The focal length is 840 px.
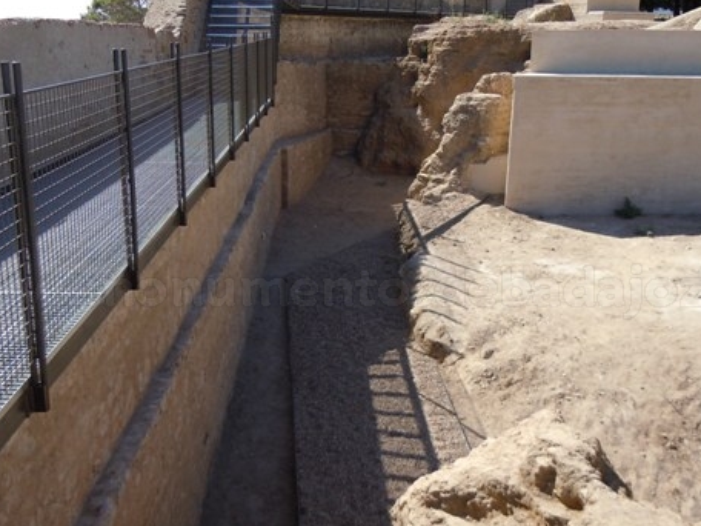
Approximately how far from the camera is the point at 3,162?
11.7ft

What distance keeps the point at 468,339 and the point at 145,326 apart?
17.8 feet

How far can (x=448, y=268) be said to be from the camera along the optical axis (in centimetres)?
1215

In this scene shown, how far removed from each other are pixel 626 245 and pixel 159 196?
8.24 meters

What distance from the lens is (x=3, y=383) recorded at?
3.57m

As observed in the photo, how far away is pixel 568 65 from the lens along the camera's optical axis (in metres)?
14.8

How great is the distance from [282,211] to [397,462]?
9.27 metres

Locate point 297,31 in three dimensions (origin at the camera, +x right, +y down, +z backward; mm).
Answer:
(-1204, -5224, -19101)

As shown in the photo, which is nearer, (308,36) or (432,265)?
(432,265)

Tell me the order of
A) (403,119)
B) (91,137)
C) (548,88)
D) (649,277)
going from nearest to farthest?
(91,137) → (649,277) → (548,88) → (403,119)

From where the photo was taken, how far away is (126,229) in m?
5.37

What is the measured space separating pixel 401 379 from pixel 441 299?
5.90 feet

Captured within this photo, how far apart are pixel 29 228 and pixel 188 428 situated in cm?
369

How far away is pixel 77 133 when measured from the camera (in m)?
4.71

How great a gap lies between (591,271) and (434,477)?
7.56 metres

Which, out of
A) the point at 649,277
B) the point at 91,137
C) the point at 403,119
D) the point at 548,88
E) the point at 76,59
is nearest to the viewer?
the point at 91,137

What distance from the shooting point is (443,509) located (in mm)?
4568

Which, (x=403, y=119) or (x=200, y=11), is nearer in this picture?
(x=200, y=11)

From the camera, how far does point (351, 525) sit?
23.5ft

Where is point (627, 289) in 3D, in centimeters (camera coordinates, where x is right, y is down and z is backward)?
(363, 35, -1106)

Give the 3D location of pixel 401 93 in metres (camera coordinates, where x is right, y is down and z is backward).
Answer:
(1.18, -3.90, -19.45)

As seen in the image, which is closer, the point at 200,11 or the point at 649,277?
the point at 649,277

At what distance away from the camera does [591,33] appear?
14.7 meters
